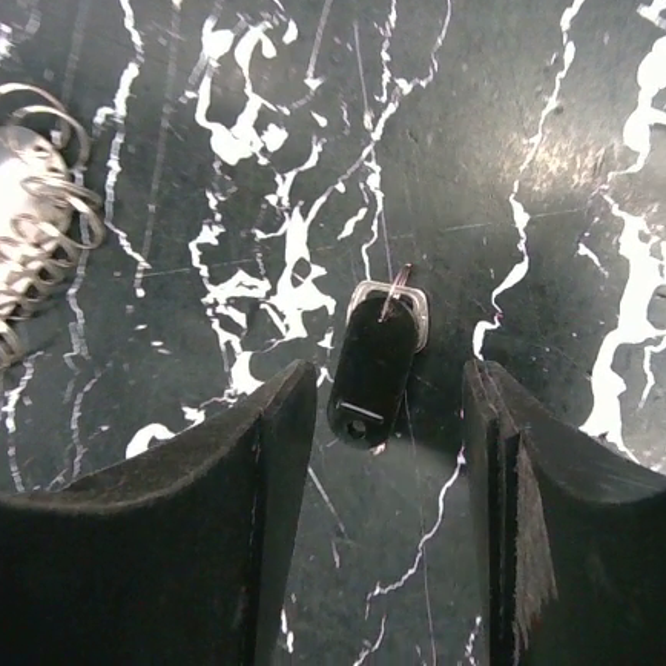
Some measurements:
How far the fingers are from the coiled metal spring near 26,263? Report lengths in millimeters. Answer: The coiled metal spring near 26,263 is 143 millimetres away.
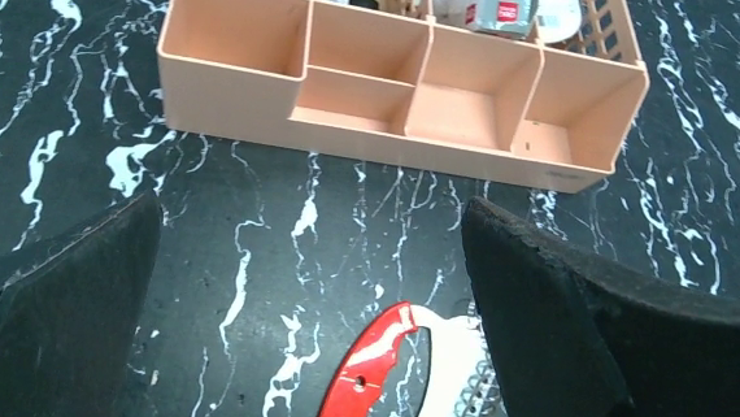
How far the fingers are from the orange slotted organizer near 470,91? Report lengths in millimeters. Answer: The orange slotted organizer near 470,91 is 275 millimetres away.
